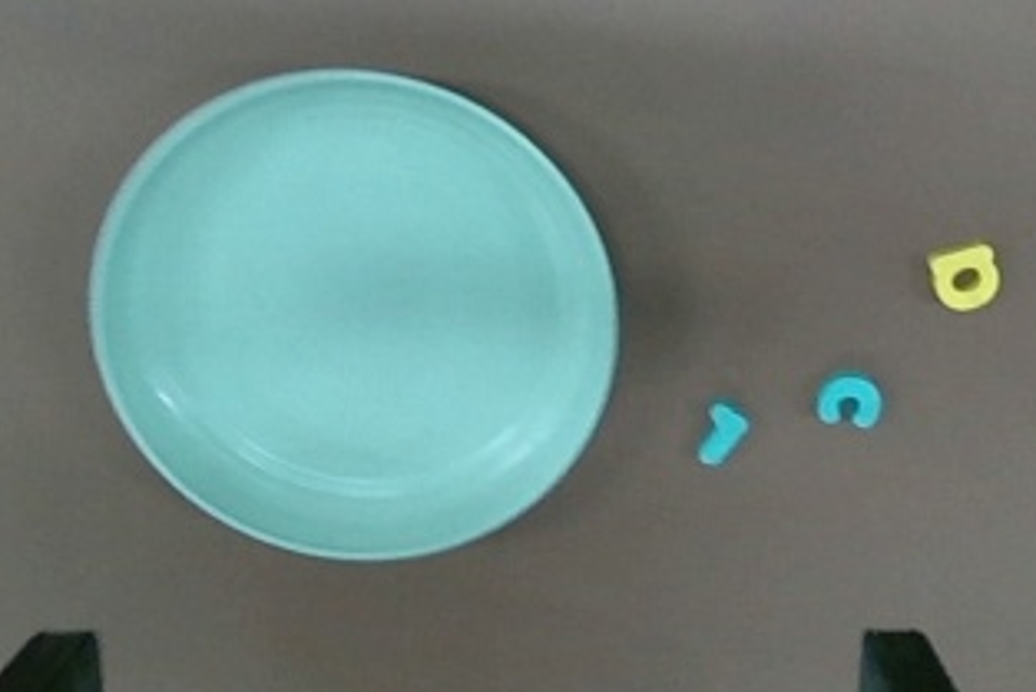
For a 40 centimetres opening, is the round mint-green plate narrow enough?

yes

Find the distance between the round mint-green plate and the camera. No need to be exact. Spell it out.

fifty-one centimetres

